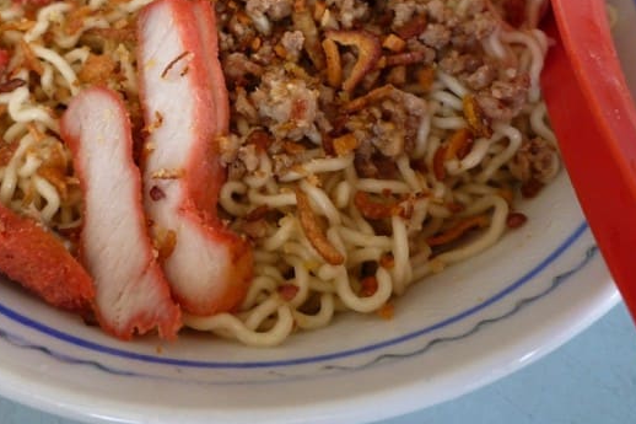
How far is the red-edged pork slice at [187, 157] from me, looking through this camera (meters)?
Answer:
0.231 m, roughly.
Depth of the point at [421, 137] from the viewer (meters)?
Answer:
It's about 0.246 m away.
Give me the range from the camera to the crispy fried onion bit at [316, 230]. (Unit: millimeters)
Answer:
Close to 231 mm.
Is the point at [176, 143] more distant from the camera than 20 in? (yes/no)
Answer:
No.
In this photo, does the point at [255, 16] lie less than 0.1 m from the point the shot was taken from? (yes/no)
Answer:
No.
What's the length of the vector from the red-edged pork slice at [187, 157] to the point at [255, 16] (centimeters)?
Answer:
About 3.7 cm.
